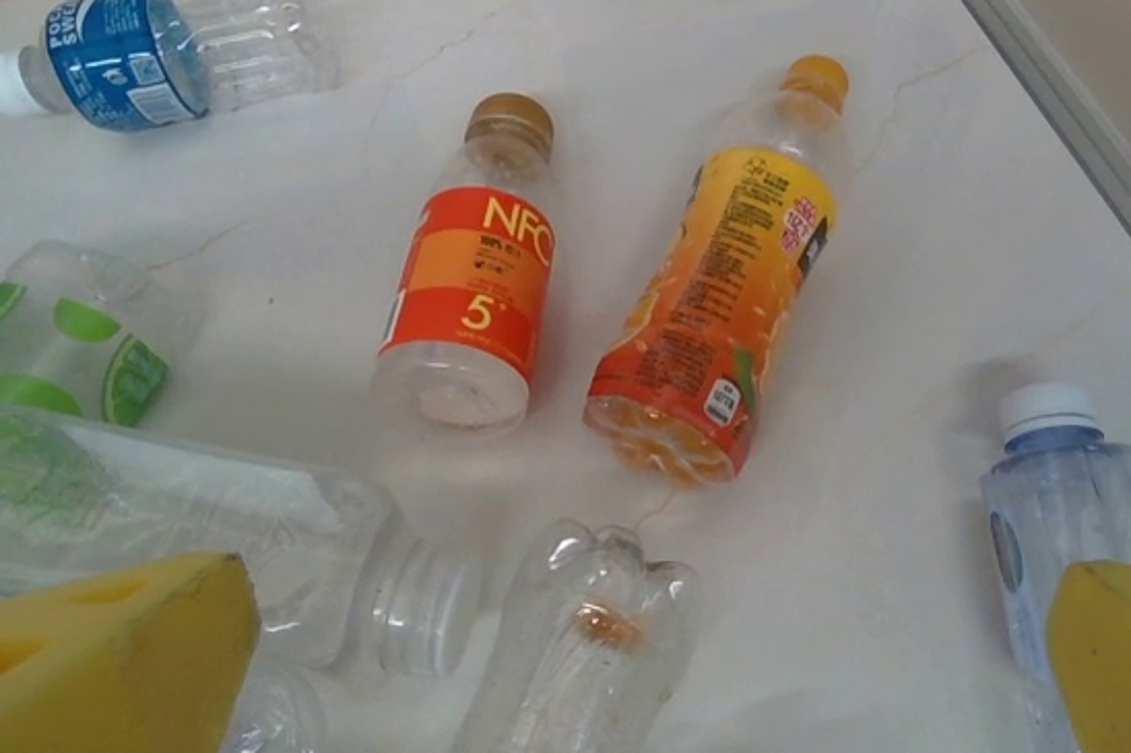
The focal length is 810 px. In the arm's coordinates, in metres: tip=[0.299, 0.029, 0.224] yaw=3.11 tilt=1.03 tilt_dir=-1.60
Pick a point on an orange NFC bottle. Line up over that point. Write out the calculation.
Orange NFC bottle: at (467, 300)
Where the gripper would land: (654, 733)
Gap right in the image ≈ -0.067 m
Gap up in the image ≈ 0.138 m
Image right, in the arm's axes = (cos(yaw), sin(yaw)) = (cos(3.11), sin(3.11)) = (-1.000, 0.032)
Image up, in the arm's axes = (-sin(yaw), cos(yaw)) = (-0.032, -1.000)
Move = gap right · image right + gap up · image up = -0.067 · (-1.000, 0.032) + 0.138 · (-0.032, -1.000) = (0.063, -0.140) m
Goal = tip + move = (0.299, 0.029) + (0.063, -0.140) = (0.362, -0.111) m
Length of the move = √(0.063² + (-0.140)²) = 0.154 m
Lined up before moving (within 0.02 m)? 0.154 ≥ 0.02, so no
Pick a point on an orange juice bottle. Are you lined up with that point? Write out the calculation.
Orange juice bottle: at (725, 310)
Where the gripper would land: (654, 733)
Gap right in the image ≈ 0.026 m
Gap up in the image ≈ 0.135 m
Image right, in the arm's axes = (cos(yaw), sin(yaw)) = (cos(3.11), sin(3.11)) = (-1.000, 0.032)
Image up, in the arm's axes = (-sin(yaw), cos(yaw)) = (-0.032, -1.000)
Move = gap right · image right + gap up · image up = 0.026 · (-1.000, 0.032) + 0.135 · (-0.032, -1.000) = (-0.030, -0.134) m
Goal = tip + move = (0.299, 0.029) + (-0.030, -0.134) = (0.269, -0.105) m
Length of the move = √((-0.030)² + (-0.134)²) = 0.137 m
Lined up (within 0.02 m)? 0.137 ≥ 0.02, so no
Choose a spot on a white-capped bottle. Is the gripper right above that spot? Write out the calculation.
White-capped bottle: at (1065, 496)
Where the gripper would land: (654, 733)
Gap right in the image ≈ 0.136 m
Gap up in the image ≈ 0.068 m
Image right, in the arm's axes = (cos(yaw), sin(yaw)) = (cos(3.11), sin(3.11)) = (-1.000, 0.032)
Image up, in the arm's axes = (-sin(yaw), cos(yaw)) = (-0.032, -1.000)
Move = gap right · image right + gap up · image up = 0.136 · (-1.000, 0.032) + 0.068 · (-0.032, -1.000) = (-0.138, -0.064) m
Goal = tip + move = (0.299, 0.029) + (-0.138, -0.064) = (0.161, -0.035) m
Length of the move = √((-0.138)² + (-0.064)²) = 0.152 m
Lined up (within 0.02 m)? 0.152 ≥ 0.02, so no
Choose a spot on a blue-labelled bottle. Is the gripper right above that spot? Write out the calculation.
Blue-labelled bottle: at (147, 46)
Where the gripper would land: (654, 733)
Gap right in the image ≈ -0.237 m
Gap up in the image ≈ 0.284 m
Image right, in the arm's axes = (cos(yaw), sin(yaw)) = (cos(3.11), sin(3.11)) = (-1.000, 0.032)
Image up, in the arm's axes = (-sin(yaw), cos(yaw)) = (-0.032, -1.000)
Move = gap right · image right + gap up · image up = -0.237 · (-1.000, 0.032) + 0.284 · (-0.032, -1.000) = (0.228, -0.292) m
Goal = tip + move = (0.299, 0.029) + (0.228, -0.292) = (0.527, -0.263) m
Length of the move = √(0.228² + (-0.292)²) = 0.370 m
Lined up (within 0.02 m)? 0.370 ≥ 0.02, so no
